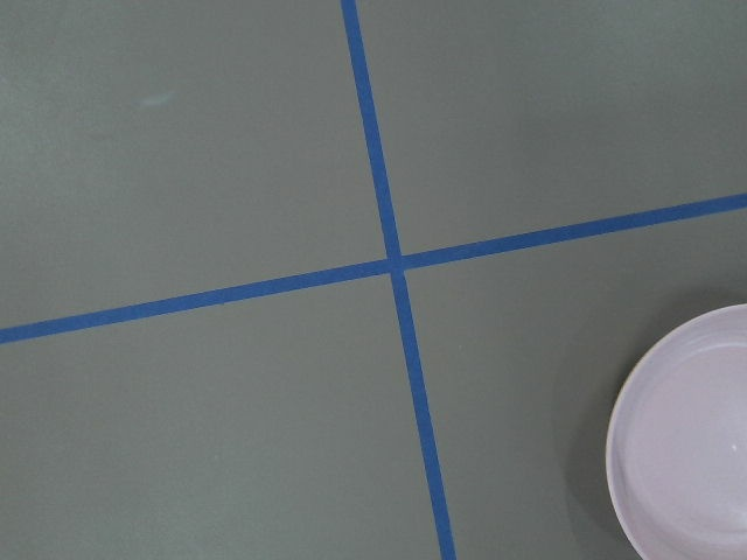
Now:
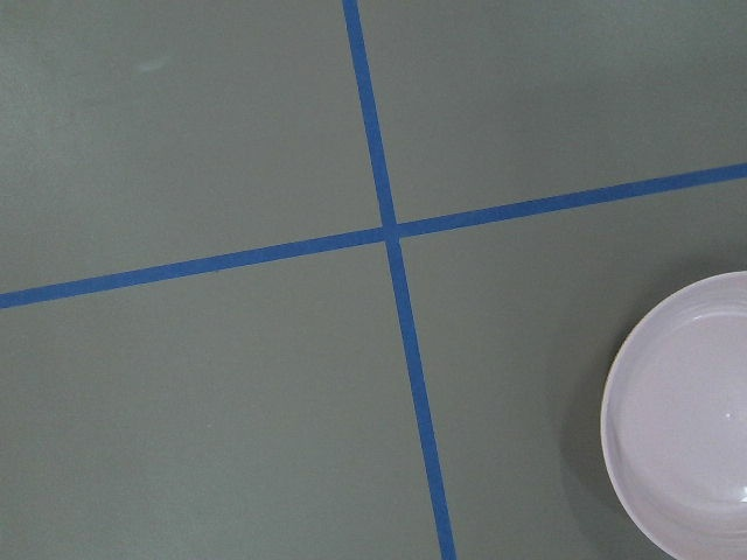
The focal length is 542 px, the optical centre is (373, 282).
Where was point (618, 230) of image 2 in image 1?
[623, 260]
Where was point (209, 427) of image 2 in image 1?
[217, 458]
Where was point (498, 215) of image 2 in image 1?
[504, 246]
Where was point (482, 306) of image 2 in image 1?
[487, 337]
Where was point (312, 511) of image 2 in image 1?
[319, 540]
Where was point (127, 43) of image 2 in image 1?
[132, 77]
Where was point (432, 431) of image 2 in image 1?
[438, 461]
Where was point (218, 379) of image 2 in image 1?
[226, 411]
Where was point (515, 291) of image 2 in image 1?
[520, 322]
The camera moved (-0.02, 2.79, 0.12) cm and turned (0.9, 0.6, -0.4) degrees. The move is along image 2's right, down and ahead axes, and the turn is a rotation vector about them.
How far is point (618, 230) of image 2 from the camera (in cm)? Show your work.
Same point in image 1: (623, 260)
Lens distortion: small
Without the rotation = (623, 260) rotated by (-0.9, -0.6, 0.4) degrees = (616, 270)
Shift in y = 270 − 230 = 40 px
Pixels from centre = 270 − 282 = -12 px
Depth = (focal length × move down − pixels from centre × move ahead) / shift = (542 × 2.79 − (-12) × 0.12) / 40 = (1512.18 − (-1.44)) / 40 = 1513.62 / 40 = 37.8 cm
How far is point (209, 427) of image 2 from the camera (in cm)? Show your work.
Same point in image 1: (217, 458)
Lens distortion: small
Without the rotation = (217, 458) rotated by (-0.9, -0.6, 0.4) degrees = (209, 467)
Shift in y = 467 − 427 = 40 px
Pixels from centre = 467 − 282 = 185 px
Depth = (focal length × move down − pixels from centre × move ahead) / shift = (542 × 2.79 − 185 × 0.12) / 40 = (1512.18 − 22.2) / 40 = 1489.98 / 40 = 37.2 cm
